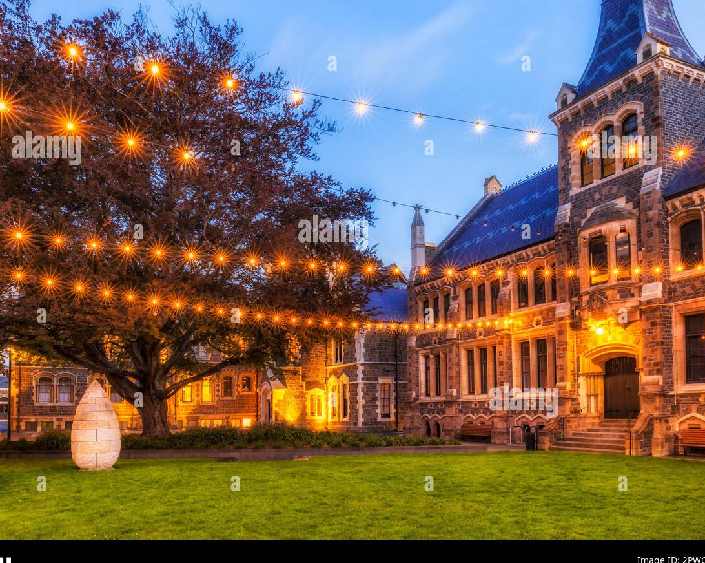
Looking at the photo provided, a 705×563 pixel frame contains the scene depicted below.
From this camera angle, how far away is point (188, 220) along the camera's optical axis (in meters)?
20.3

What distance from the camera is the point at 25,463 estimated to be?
1977 cm

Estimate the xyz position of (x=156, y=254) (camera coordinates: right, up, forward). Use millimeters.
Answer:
(-5569, 752, 19526)

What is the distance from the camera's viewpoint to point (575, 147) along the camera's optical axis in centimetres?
2687

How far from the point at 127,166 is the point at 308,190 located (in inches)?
226

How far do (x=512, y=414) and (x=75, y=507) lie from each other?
22073mm

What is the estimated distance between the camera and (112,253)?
19.5m

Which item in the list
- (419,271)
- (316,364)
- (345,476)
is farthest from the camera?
(316,364)

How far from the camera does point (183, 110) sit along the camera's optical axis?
803 inches

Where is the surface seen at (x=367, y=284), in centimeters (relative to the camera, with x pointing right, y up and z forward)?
(52, -11, 2388)

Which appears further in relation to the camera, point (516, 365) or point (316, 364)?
point (316, 364)

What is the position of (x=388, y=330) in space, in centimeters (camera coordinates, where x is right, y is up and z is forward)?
(218, -294, 4177)

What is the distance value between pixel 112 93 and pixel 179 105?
1916 mm

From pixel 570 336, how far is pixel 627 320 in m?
2.98

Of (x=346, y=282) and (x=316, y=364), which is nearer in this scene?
(x=346, y=282)

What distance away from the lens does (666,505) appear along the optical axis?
11133 mm

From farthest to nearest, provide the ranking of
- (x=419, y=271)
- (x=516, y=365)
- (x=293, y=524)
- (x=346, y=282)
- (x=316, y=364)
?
(x=316, y=364) > (x=419, y=271) > (x=516, y=365) > (x=346, y=282) > (x=293, y=524)

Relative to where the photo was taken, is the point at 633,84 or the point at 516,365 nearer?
the point at 633,84

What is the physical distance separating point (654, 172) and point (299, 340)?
1318 cm

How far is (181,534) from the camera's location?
28.7 feet

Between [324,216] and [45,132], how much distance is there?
9121 millimetres

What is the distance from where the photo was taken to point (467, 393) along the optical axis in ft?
111

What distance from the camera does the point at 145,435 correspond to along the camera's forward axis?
2463cm
